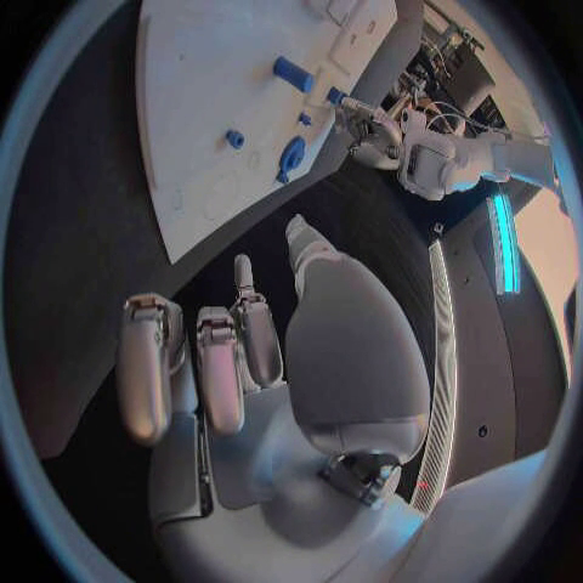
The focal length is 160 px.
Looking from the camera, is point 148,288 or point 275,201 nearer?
point 148,288

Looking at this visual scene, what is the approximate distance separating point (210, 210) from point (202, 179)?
2.11 inches

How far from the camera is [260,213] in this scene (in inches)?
14.37

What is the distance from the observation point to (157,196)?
4.54 inches

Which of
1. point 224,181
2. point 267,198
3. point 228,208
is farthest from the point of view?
point 267,198

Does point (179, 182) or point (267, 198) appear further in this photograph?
point (267, 198)

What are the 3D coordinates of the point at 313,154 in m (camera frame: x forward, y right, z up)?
(0.354, 0.068, 0.273)

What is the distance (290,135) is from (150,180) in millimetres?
213

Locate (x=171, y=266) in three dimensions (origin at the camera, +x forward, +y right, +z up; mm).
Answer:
(209, -171, 29)

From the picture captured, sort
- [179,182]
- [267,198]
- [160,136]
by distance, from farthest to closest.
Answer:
[267,198]
[179,182]
[160,136]

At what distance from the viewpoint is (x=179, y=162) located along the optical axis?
102 mm

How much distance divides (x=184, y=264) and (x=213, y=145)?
0.168 m

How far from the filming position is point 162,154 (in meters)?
0.084

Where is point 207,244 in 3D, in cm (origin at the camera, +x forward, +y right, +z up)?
(26.2, -13.8, 6.5)

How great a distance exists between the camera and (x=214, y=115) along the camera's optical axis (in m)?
0.097

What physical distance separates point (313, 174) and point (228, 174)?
0.392m

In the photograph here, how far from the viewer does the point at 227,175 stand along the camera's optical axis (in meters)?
0.178

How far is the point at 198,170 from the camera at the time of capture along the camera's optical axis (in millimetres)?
126

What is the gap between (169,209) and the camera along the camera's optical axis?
0.137 m

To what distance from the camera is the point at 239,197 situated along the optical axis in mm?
238

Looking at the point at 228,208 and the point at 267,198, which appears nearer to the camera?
the point at 228,208

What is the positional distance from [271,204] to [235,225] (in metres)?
0.126
